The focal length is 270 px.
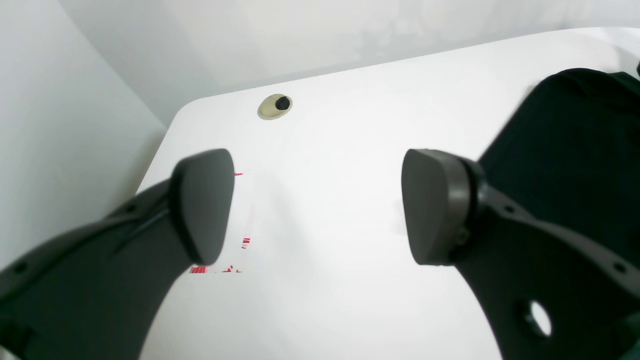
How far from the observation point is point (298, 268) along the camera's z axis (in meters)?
0.307

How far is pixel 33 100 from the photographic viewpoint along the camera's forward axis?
0.482 meters

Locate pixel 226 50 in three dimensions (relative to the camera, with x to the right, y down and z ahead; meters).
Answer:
(-0.212, -0.286, 0.583)

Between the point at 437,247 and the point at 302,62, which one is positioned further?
the point at 302,62

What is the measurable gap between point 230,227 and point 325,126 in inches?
8.31

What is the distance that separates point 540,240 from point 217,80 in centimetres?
70.3

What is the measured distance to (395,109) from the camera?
419 mm

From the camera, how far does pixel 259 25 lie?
54.0 cm

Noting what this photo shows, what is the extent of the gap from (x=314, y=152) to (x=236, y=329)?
248 mm

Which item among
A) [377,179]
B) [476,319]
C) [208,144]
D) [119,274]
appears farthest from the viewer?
[208,144]

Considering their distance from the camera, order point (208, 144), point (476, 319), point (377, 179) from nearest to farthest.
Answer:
point (476, 319) → point (377, 179) → point (208, 144)

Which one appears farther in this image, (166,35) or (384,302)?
(166,35)

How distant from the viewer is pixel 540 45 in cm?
42.6

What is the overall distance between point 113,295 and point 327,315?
0.789 feet

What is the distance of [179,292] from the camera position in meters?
0.327

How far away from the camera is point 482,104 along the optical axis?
1.245 feet

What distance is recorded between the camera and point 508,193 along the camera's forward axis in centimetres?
29.7

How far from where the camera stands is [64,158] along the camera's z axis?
522 millimetres

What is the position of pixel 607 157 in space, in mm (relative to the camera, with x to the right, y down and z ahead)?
(307, -28, 290)

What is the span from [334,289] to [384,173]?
0.156 m

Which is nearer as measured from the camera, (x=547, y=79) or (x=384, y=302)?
(x=384, y=302)

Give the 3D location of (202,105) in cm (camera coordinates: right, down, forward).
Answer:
(-26.3, -16.5, 58.0)

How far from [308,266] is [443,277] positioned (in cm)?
14.0
